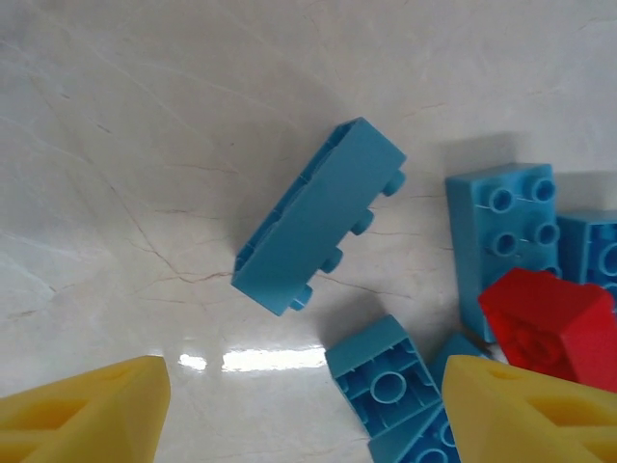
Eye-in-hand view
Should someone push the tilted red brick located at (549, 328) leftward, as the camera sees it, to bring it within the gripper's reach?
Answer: yes
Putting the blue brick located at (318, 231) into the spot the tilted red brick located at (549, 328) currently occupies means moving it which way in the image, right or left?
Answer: right
